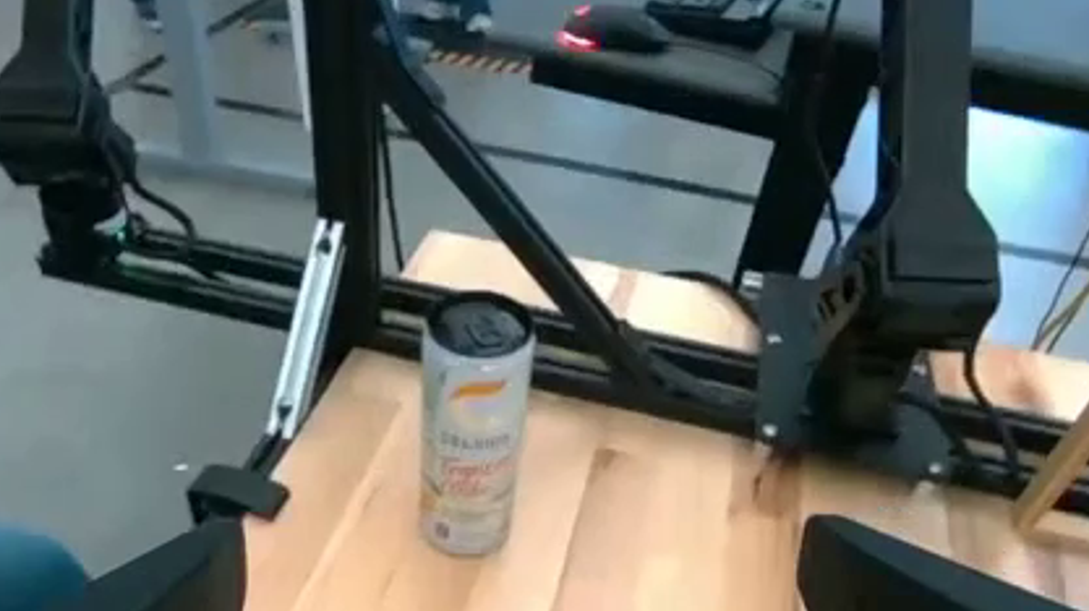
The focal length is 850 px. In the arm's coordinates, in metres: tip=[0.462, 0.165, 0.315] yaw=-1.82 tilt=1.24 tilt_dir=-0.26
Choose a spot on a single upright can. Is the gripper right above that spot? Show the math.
Single upright can: at (473, 424)
Going straight down, the gripper lands: below the picture
Gap right in the picture ≈ 0.009 m
Gap up in the picture ≈ 0.254 m
Picture right, in the arm's axes = (cos(yaw), sin(yaw)) = (cos(-1.82), sin(-1.82)) = (-0.247, -0.969)
Picture up, in the arm's axes = (-sin(yaw), cos(yaw)) = (0.969, -0.247)
Move = gap right × picture right + gap up × picture up = 0.009 × (-0.247, -0.969) + 0.254 × (0.969, -0.247) = (0.244, -0.071) m
Goal = tip + move = (0.462, 0.165) + (0.244, -0.071) = (0.706, 0.094) m
Distance to move = √(0.244² + (-0.071)²) = 0.254 m
Lined up (within 0.02 m)? 0.254 ≥ 0.02, so no
